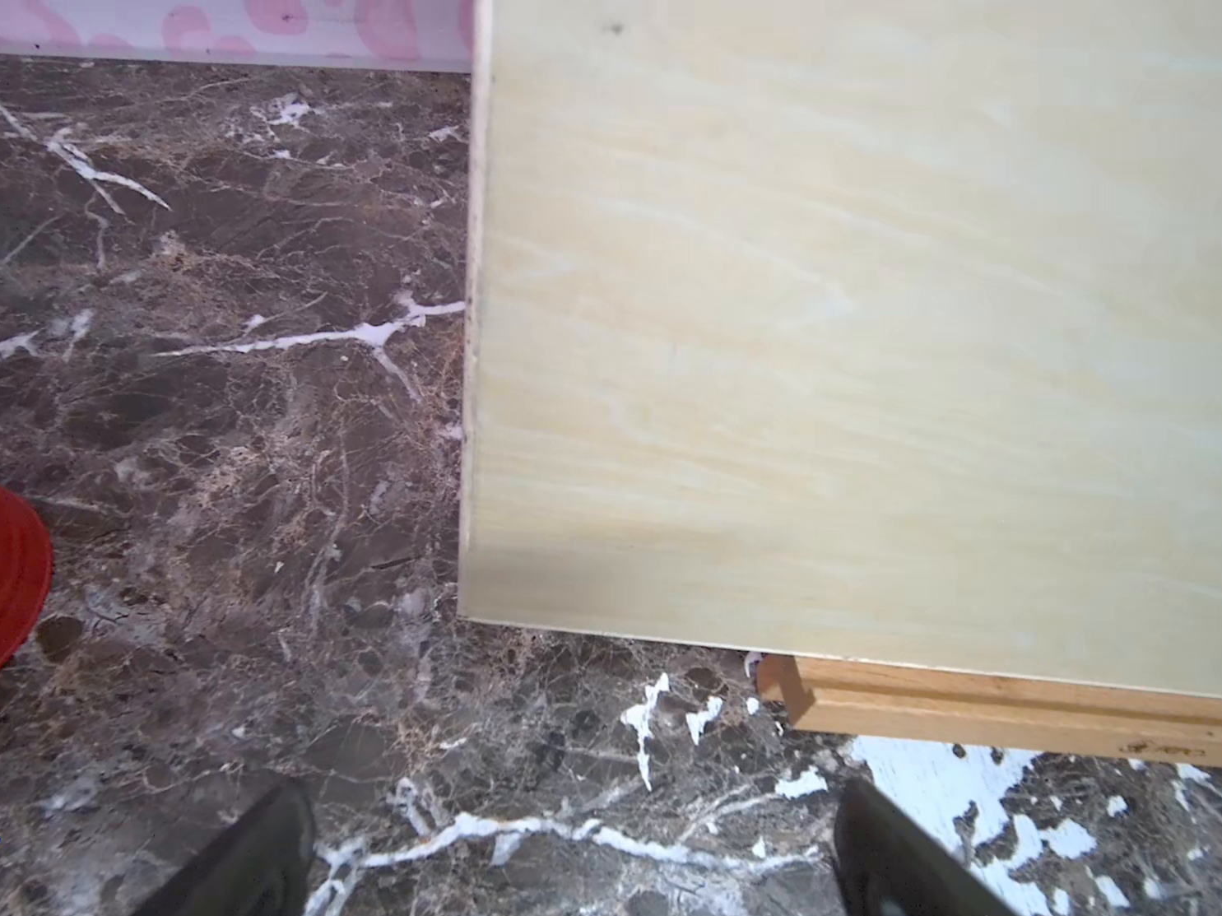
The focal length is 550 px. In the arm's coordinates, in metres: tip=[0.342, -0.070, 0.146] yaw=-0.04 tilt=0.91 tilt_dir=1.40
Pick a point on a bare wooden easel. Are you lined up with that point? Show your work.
Bare wooden easel: pixel (844, 697)
Going straight down, the gripper lands at: (517, 779)
Gap right in the picture ≈ 0.111 m
Gap up in the picture ≈ 0.025 m
Picture right, in the arm's axes = (cos(yaw), sin(yaw)) = (cos(-0.04), sin(-0.04)) = (0.999, -0.040)
Picture up, in the arm's axes = (-sin(yaw), cos(yaw)) = (0.040, 0.999)
Move = gap right · picture right + gap up · picture up = 0.111 · (0.999, -0.040) + 0.025 · (0.040, 0.999) = (0.112, 0.021) m
Goal = tip + move = (0.342, -0.070) + (0.112, 0.021) = (0.454, -0.049) m
Distance to move = √(0.112² + 0.021²) = 0.114 m
Lined up (within 0.02 m)? 0.114 ≥ 0.02, so no
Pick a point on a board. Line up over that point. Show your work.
Board: pixel (926, 282)
Going straight down, the gripper lands at: (517, 779)
Gap right in the picture ≈ 0.069 m
Gap up in the picture ≈ 0.090 m
Picture right, in the arm's axes = (cos(yaw), sin(yaw)) = (cos(-0.04), sin(-0.04)) = (0.999, -0.040)
Picture up, in the arm's axes = (-sin(yaw), cos(yaw)) = (0.040, 0.999)
Move = gap right · picture right + gap up · picture up = 0.069 · (0.999, -0.040) + 0.090 · (0.040, 0.999) = (0.073, 0.087) m
Goal = tip + move = (0.342, -0.070) + (0.073, 0.087) = (0.415, 0.017) m
Distance to move = √(0.073² + 0.087²) = 0.114 m
Lined up before the move (within 0.02 m)? 0.114 ≥ 0.02, so no
